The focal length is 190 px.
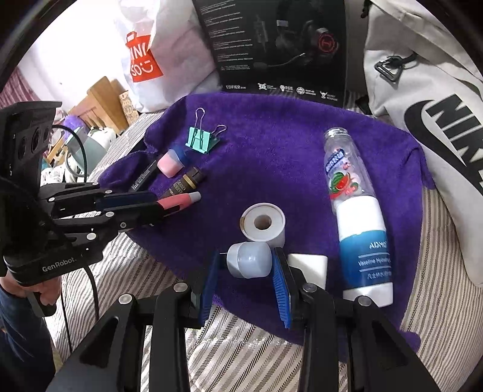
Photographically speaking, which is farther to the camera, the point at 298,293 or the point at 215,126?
the point at 215,126

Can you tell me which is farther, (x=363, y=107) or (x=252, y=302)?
(x=363, y=107)

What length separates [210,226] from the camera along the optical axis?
164mm

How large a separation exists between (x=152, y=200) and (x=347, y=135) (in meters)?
0.190

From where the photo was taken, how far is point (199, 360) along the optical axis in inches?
4.30

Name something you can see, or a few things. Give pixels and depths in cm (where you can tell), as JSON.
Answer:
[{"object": "small white cap", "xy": [249, 260], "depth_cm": 10.4}, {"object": "clear candy bottle", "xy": [343, 168]}, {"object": "white-and-blue lotion bottle", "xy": [363, 256], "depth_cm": 9.2}, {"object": "white roll", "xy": [264, 225], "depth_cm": 13.0}, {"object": "white plug", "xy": [309, 267], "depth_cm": 10.5}]

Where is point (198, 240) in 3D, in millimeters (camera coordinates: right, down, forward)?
(-42, 31, 160)

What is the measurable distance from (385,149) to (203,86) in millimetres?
300

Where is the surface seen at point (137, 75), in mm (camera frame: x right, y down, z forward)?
(-191, -231, 227)

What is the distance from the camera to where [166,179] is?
0.686ft

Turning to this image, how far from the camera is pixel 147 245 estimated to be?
0.435 feet

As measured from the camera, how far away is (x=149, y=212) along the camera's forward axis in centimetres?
13.5

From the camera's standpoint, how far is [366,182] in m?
0.112

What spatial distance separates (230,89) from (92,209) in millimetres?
283

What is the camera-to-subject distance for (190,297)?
75mm

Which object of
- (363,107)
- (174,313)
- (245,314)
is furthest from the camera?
(363,107)

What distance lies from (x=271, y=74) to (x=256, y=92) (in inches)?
1.88

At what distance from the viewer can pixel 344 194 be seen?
0.121 m
